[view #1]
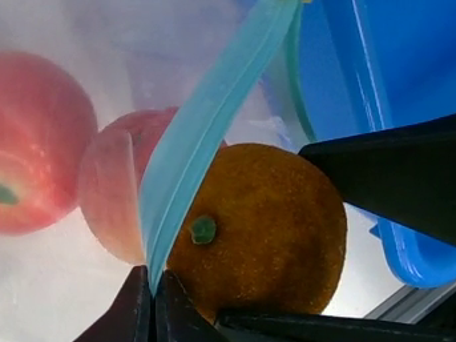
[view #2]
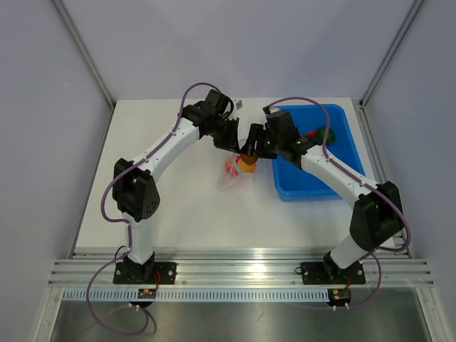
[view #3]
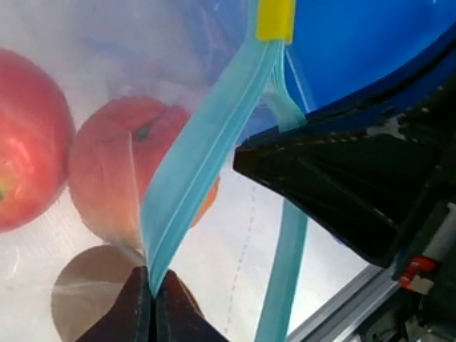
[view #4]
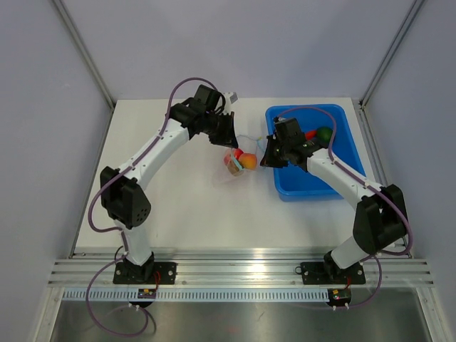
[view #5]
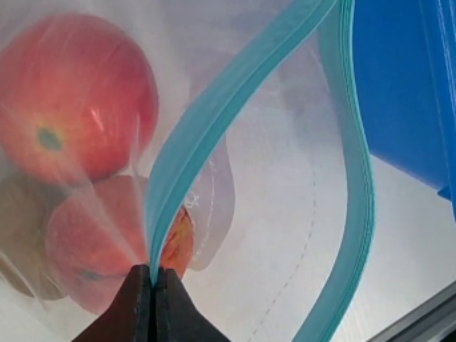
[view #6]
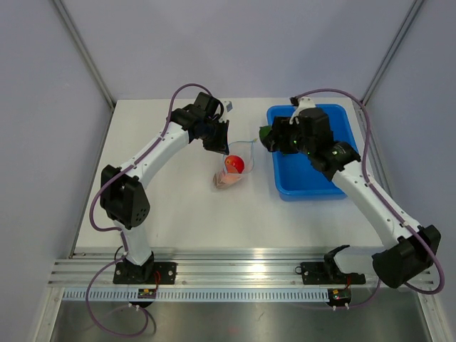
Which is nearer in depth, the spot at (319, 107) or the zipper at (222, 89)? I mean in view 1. the zipper at (222, 89)
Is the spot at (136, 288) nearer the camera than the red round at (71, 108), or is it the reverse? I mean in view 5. the spot at (136, 288)
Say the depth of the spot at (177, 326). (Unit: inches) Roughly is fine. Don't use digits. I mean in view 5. four inches
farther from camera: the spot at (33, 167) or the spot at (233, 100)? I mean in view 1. the spot at (33, 167)
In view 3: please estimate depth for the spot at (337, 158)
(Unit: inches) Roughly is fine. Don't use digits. eight inches
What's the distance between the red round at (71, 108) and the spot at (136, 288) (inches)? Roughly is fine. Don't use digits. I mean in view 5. four inches
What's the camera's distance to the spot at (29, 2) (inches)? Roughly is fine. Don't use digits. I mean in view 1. ten inches
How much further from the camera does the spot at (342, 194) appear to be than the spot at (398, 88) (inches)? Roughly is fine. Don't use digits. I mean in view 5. four inches
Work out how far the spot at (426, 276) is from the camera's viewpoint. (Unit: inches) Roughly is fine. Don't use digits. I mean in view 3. eight inches
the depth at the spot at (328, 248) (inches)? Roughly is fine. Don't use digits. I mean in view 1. six inches
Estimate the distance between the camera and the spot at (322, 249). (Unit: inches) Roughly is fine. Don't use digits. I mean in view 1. six inches
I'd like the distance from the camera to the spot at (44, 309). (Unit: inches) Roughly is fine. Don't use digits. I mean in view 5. twelve inches
